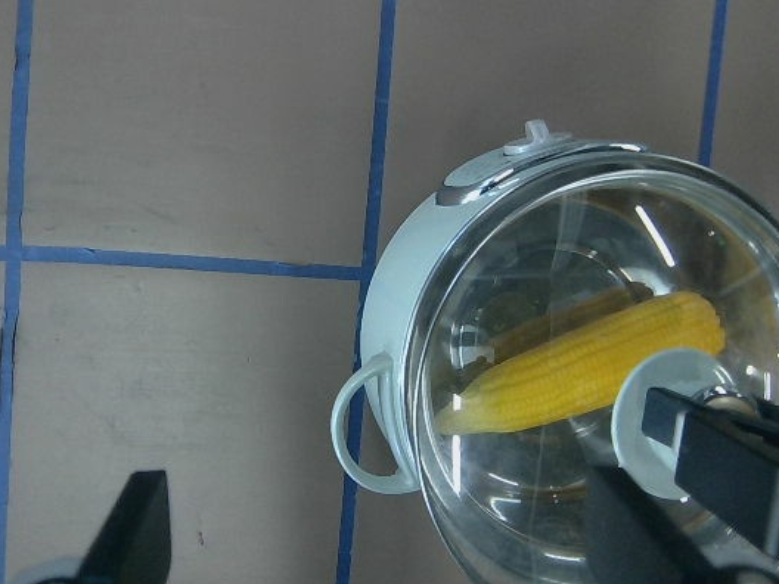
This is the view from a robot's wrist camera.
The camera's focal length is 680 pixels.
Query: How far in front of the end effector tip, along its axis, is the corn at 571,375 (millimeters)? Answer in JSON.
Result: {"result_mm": 234}
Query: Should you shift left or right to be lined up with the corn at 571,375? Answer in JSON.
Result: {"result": "right"}
